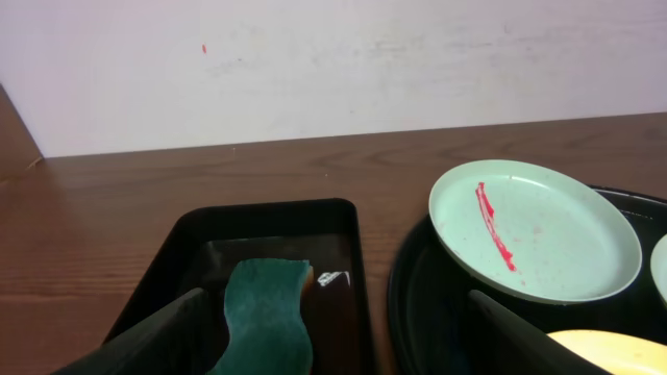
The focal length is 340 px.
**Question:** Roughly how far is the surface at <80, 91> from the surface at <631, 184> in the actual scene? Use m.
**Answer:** roughly 0.819 m

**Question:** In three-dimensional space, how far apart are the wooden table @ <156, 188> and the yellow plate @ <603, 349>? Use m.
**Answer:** Straight line: 0.541 m.

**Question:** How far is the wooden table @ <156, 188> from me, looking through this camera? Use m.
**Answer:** It's 0.505 m away.

